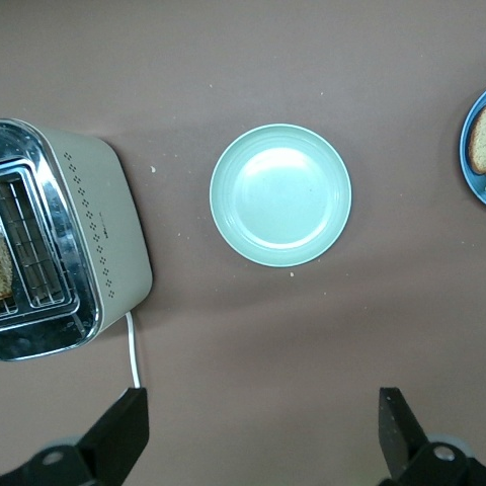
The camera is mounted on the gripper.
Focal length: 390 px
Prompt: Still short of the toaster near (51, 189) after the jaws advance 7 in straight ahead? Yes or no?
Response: Yes.

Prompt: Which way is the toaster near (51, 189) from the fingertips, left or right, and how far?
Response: 0.231 m to the left.

